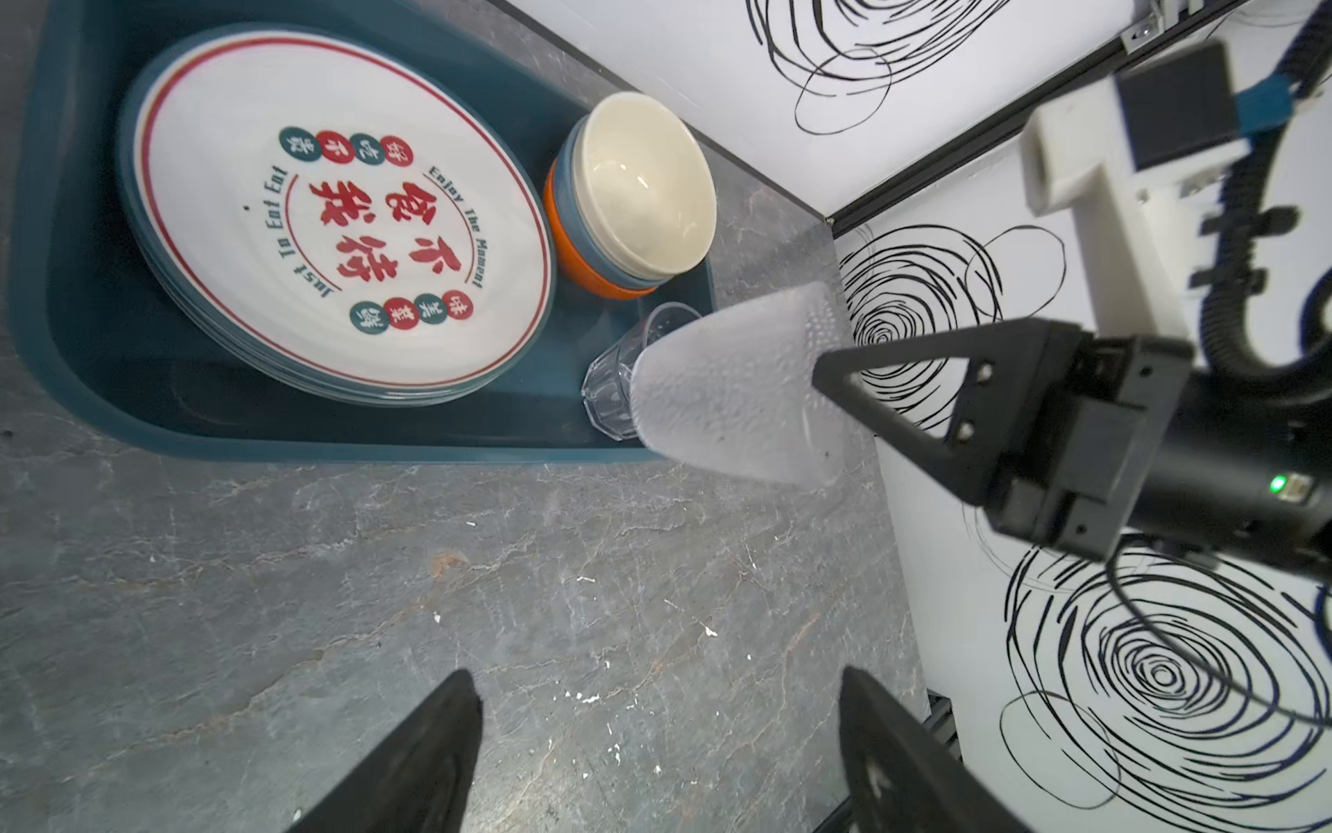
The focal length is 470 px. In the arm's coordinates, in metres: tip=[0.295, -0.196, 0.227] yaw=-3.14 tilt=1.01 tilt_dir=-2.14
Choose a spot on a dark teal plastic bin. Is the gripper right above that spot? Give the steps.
Dark teal plastic bin: at (118, 354)
Where the gripper would land: (386, 633)
Error right in the picture ≈ -0.125 m
Error up in the picture ≈ 0.111 m
Picture right, in the arm's axes = (cos(yaw), sin(yaw)) = (cos(-3.14), sin(-3.14)) = (-1.000, -0.002)
Picture up, in the arm's axes = (-sin(yaw), cos(yaw)) = (0.002, -1.000)
Move = error right · picture right + error up · picture up = -0.125 · (-1.000, -0.002) + 0.111 · (0.002, -1.000) = (0.125, -0.111) m
New position = tip + move = (0.295, -0.196) + (0.125, -0.111) = (0.420, -0.307) m
Distance to move = √(0.125² + (-0.111)²) = 0.167 m
Lined up (within 0.02 m)? 0.167 ≥ 0.02, so no
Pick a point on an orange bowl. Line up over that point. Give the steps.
Orange bowl: at (576, 267)
Where the gripper would land: (386, 633)
Error right in the picture ≈ 0.072 m
Error up in the picture ≈ 0.226 m
Picture right, in the arm's axes = (cos(yaw), sin(yaw)) = (cos(-3.14), sin(-3.14)) = (-1.000, -0.002)
Picture up, in the arm's axes = (-sin(yaw), cos(yaw)) = (0.002, -1.000)
Move = error right · picture right + error up · picture up = 0.072 · (-1.000, -0.002) + 0.226 · (0.002, -1.000) = (-0.072, -0.226) m
New position = tip + move = (0.295, -0.196) + (-0.072, -0.226) = (0.223, -0.422) m
Distance to move = √((-0.072)² + (-0.226)²) = 0.237 m
Lined up before moving (within 0.02 m)? 0.237 ≥ 0.02, so no
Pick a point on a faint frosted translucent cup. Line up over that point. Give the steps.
Faint frosted translucent cup: at (608, 377)
Where the gripper would land: (386, 633)
Error right in the picture ≈ 0.110 m
Error up in the picture ≈ 0.160 m
Picture right, in the arm's axes = (cos(yaw), sin(yaw)) = (cos(-3.14), sin(-3.14)) = (-1.000, -0.002)
Picture up, in the arm's axes = (-sin(yaw), cos(yaw)) = (0.002, -1.000)
Move = error right · picture right + error up · picture up = 0.110 · (-1.000, -0.002) + 0.160 · (0.002, -1.000) = (-0.110, -0.160) m
New position = tip + move = (0.295, -0.196) + (-0.110, -0.160) = (0.185, -0.356) m
Distance to move = √((-0.110)² + (-0.160)²) = 0.194 m
Lined up before moving (within 0.02 m)? 0.194 ≥ 0.02, so no
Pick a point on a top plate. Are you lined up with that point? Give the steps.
Top plate: at (335, 203)
Where the gripper would land: (386, 633)
Error right in the picture ≈ -0.067 m
Error up in the picture ≈ 0.210 m
Picture right, in the arm's axes = (cos(yaw), sin(yaw)) = (cos(-3.14), sin(-3.14)) = (-1.000, -0.002)
Picture up, in the arm's axes = (-sin(yaw), cos(yaw)) = (0.002, -1.000)
Move = error right · picture right + error up · picture up = -0.067 · (-1.000, -0.002) + 0.210 · (0.002, -1.000) = (0.067, -0.210) m
New position = tip + move = (0.295, -0.196) + (0.067, -0.210) = (0.362, -0.406) m
Distance to move = √(0.067² + (-0.210)²) = 0.220 m
Lined up (within 0.02 m)? 0.220 ≥ 0.02, so no
